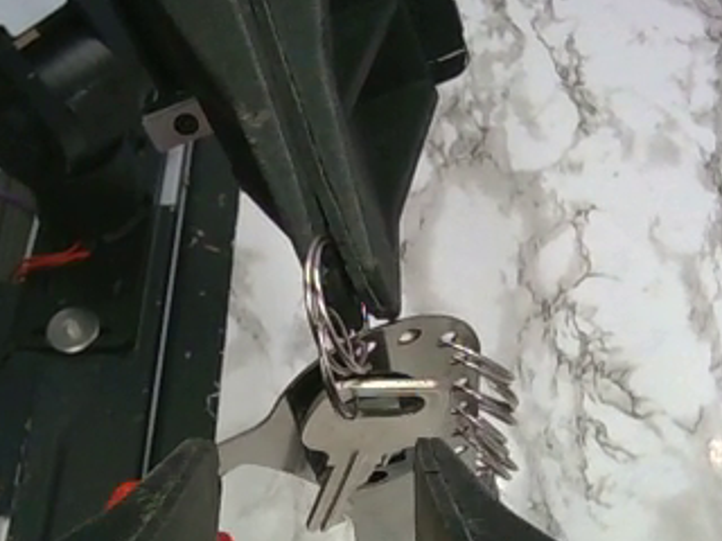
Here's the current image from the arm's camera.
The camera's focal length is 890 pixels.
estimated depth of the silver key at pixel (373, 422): 14.8 cm.
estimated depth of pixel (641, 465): 44.7 cm.
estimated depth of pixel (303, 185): 15.0 cm.
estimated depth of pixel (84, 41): 43.8 cm.
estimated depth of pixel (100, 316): 50.2 cm.
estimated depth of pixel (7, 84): 42.8 cm.
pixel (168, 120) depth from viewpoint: 21.5 cm.
